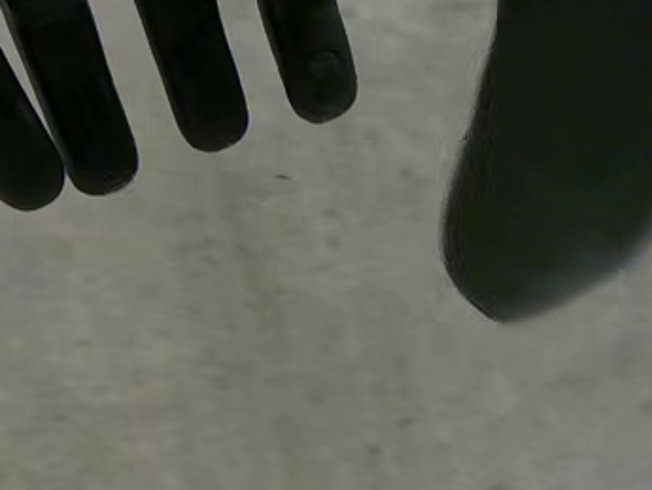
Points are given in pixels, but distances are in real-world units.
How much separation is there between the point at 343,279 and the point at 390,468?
0.604 ft

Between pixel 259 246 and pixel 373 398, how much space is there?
180 millimetres

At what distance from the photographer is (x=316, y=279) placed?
2.324 feet

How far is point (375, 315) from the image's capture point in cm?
72.4

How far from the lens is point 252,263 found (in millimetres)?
689

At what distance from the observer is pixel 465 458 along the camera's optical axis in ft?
2.42

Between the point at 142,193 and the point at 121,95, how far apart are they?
9.3 cm

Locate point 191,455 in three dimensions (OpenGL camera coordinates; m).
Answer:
(-0.119, -0.186, -0.652)

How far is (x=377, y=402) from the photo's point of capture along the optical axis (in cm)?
71.4

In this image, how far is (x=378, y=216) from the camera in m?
0.74

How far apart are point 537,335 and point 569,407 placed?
0.08 metres

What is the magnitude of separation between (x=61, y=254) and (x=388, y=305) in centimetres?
31.1

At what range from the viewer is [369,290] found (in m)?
0.72

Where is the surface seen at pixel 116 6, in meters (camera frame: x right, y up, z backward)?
(-0.194, 0.221, -0.671)

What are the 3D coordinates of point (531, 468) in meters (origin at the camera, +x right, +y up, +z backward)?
(0.204, -0.222, -0.761)

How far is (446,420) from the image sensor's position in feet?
2.42

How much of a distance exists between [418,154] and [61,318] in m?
0.38

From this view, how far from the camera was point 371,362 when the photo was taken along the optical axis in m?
0.72
